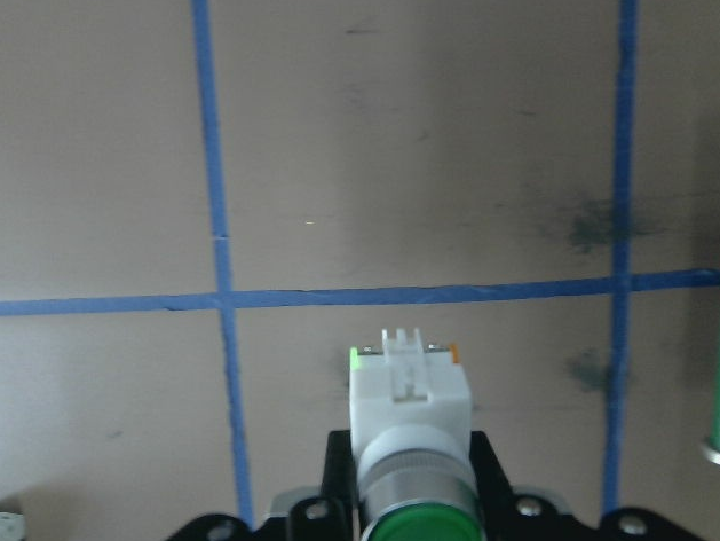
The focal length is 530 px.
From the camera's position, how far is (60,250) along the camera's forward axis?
0.342 metres

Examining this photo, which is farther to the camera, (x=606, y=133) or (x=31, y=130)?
(x=31, y=130)

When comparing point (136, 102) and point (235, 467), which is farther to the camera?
point (235, 467)

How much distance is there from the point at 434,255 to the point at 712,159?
0.165 metres

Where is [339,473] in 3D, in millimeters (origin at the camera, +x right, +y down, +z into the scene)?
(-5, 50, 131)

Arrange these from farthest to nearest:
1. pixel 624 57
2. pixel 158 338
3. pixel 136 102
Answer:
1. pixel 158 338
2. pixel 136 102
3. pixel 624 57

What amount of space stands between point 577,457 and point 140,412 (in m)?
0.288

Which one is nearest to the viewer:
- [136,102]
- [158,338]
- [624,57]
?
[624,57]

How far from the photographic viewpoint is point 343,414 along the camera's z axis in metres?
0.344

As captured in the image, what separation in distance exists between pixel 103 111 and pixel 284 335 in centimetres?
17.5

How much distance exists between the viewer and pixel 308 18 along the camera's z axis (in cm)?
30.2

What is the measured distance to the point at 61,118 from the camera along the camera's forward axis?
326 mm

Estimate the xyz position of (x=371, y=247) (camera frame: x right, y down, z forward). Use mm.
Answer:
(7, -14, 323)

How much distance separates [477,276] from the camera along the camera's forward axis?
1.049 feet

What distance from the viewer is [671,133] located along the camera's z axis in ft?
0.967

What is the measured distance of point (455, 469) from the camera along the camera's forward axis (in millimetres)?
120

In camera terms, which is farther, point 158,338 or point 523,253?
point 158,338

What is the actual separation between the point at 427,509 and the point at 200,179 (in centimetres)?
26.5

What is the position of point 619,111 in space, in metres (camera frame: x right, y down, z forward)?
(0.146, -0.089, 0.295)

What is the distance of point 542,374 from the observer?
0.327 m

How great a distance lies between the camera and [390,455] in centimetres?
12.2

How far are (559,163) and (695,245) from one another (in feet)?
0.307

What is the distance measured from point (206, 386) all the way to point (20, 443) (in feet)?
0.474
